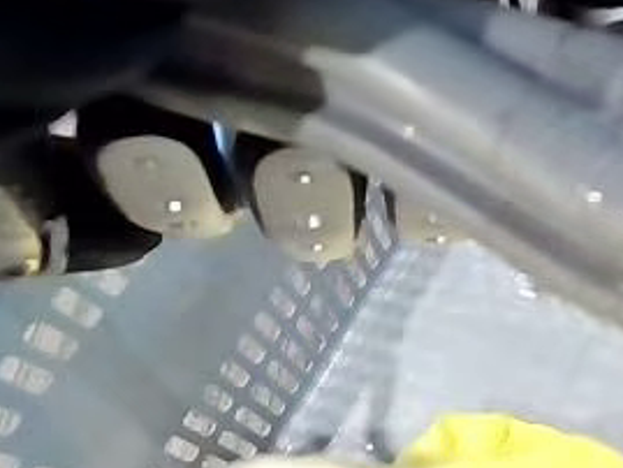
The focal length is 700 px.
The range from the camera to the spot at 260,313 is 30.9 centimeters.
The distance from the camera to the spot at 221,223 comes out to 9.6 centimeters.
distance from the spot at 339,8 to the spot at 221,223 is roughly 3.7 centimeters
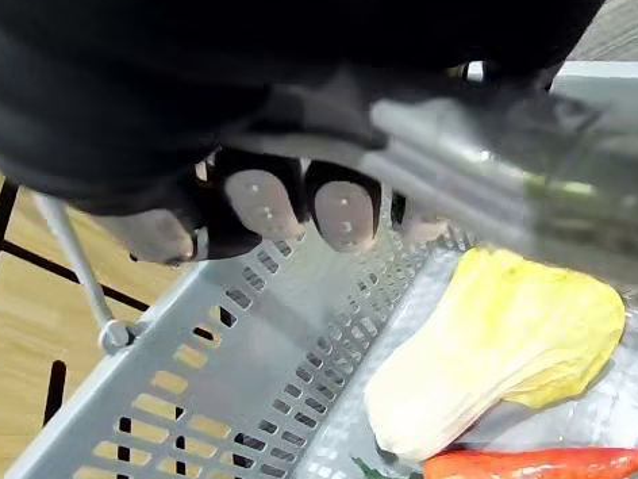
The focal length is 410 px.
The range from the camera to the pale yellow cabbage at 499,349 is 26.1 centimeters.
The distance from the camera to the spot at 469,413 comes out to 24.3 centimeters.
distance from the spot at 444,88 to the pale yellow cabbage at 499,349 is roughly 24.3 centimeters
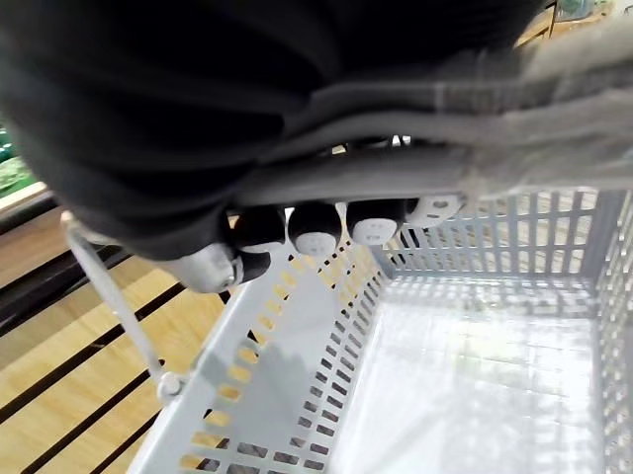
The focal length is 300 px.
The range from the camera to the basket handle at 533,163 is 5.9 centimeters.
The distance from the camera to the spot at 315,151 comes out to 7.3 centimeters.
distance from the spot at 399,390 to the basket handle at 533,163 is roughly 29.3 centimeters
